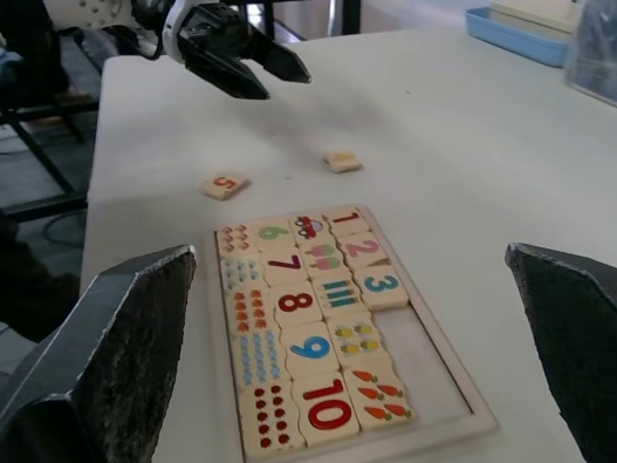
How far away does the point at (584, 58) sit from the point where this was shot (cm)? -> about 53.9 cm
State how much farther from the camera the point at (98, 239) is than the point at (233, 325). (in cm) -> about 7.9 cm
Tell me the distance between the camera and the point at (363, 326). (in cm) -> about 26.4 cm
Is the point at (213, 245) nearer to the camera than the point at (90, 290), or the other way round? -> the point at (90, 290)
